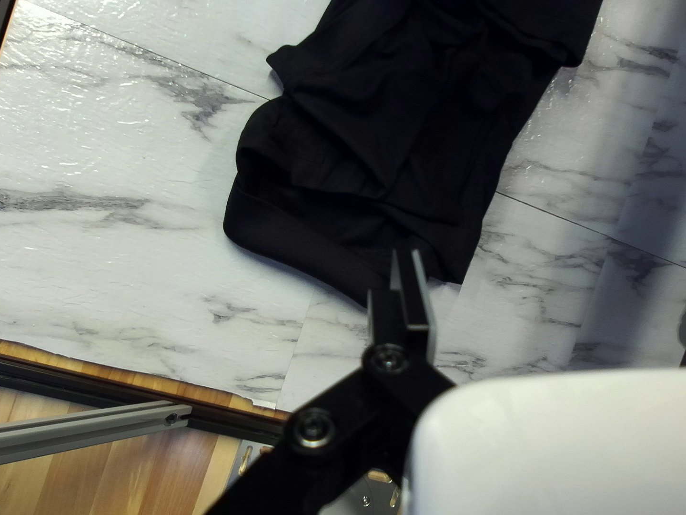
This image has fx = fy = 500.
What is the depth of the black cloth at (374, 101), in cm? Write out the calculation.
Actual size ≈ 24.3 cm
Endpoints: (273, 53), (502, 162)
Apparent size = sqrt((502 - 273)^2 + (162 - 53)^2) = 254 px
Distance = focal length * actual size / apparent size = 500 * 24.3 / 254 = 47.8 cm
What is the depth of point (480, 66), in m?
0.480
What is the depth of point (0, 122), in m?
0.403
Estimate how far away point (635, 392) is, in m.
0.074
